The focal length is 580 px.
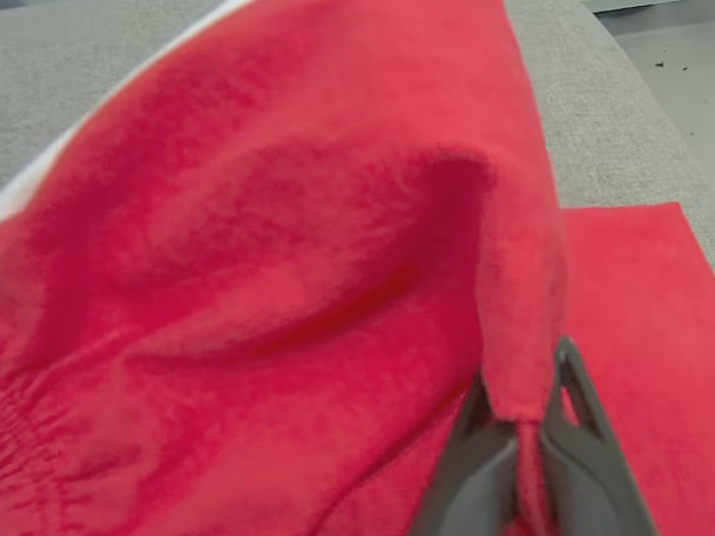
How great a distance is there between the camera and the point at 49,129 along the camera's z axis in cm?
25.0

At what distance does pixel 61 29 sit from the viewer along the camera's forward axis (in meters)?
0.28

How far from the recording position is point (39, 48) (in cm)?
27.7

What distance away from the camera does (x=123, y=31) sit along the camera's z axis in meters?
0.28

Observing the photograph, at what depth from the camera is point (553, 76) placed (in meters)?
0.27

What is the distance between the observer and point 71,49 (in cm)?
27.5
